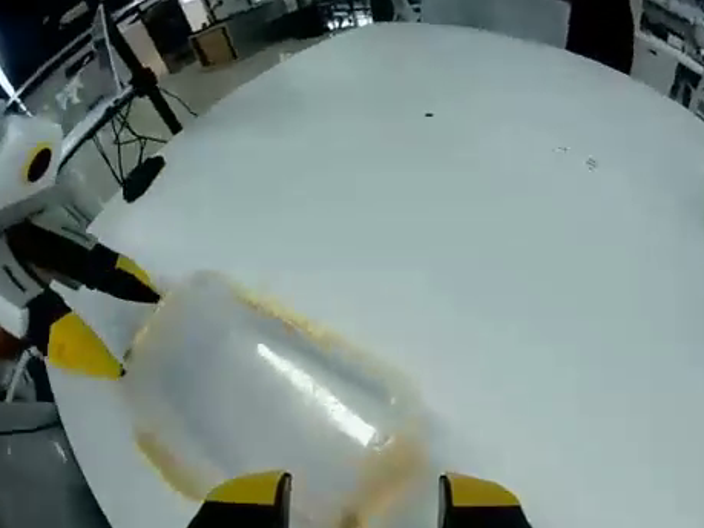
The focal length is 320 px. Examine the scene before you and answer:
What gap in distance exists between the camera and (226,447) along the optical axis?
0.648 ft

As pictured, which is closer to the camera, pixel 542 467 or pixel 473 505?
pixel 473 505

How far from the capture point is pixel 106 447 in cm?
21.6

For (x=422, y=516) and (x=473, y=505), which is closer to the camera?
(x=473, y=505)

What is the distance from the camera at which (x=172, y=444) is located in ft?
0.68

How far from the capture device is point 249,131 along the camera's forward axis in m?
0.46

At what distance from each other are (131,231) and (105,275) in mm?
273

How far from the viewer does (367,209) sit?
11.70 inches

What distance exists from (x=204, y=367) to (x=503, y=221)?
283 mm

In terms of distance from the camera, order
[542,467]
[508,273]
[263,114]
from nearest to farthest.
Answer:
1. [542,467]
2. [508,273]
3. [263,114]

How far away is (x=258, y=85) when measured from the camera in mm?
604

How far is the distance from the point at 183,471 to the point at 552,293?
1.056ft

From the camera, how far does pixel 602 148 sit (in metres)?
0.30

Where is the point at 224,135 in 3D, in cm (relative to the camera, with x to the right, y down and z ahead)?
(-20.9, -22.1, 48.2)

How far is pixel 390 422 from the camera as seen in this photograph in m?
0.19

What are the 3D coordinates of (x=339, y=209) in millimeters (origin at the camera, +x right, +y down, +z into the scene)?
(-12, -52, 305)

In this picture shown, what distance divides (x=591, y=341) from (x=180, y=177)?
546 mm
